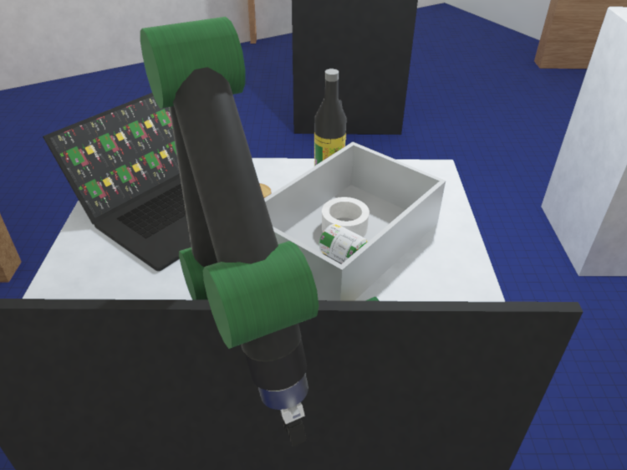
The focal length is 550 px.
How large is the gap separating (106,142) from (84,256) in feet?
0.916

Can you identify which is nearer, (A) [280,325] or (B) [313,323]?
(A) [280,325]

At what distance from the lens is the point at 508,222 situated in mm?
2580

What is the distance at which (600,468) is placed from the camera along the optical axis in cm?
165.1

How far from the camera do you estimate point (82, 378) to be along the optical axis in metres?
0.905

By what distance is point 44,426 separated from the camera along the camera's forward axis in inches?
39.19

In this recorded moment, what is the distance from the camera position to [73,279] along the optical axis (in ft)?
3.724

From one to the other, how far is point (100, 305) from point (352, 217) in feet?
2.132

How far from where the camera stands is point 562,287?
2.250 m

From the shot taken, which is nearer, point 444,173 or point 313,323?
point 313,323

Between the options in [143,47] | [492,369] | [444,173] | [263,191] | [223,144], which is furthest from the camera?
[444,173]

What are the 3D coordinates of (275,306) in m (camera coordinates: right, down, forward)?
(-0.042, 0.079, 0.602)

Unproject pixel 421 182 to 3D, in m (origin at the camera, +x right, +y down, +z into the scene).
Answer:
(0.249, -0.120, 1.251)

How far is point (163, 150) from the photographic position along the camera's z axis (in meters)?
1.380

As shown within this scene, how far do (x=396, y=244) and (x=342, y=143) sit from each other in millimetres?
313

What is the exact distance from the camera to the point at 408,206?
1314 millimetres

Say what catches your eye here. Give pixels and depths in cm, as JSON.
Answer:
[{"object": "laptop", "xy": [128, 178], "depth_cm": 131.7}, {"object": "jar", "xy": [340, 242], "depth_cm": 113.2}, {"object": "bottle", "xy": [329, 121], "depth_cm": 126.7}]

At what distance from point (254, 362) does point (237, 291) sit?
115mm
